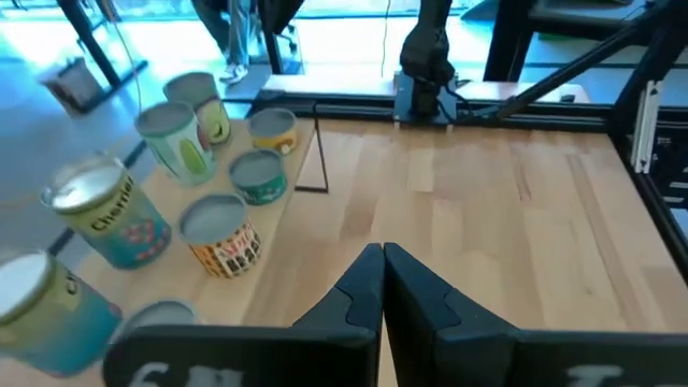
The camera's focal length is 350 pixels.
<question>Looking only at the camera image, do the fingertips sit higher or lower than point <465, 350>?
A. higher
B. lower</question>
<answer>A. higher</answer>
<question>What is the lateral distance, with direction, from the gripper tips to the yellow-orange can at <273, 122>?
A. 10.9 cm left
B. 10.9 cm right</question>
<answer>A. 10.9 cm left</answer>
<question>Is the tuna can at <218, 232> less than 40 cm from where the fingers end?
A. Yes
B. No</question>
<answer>A. Yes</answer>
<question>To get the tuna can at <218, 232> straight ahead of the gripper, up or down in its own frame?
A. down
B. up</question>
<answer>A. down</answer>
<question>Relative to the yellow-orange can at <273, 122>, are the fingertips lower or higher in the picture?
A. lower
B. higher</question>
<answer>A. lower</answer>
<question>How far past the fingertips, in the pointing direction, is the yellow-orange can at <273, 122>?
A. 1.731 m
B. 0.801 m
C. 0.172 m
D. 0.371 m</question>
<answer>D. 0.371 m</answer>
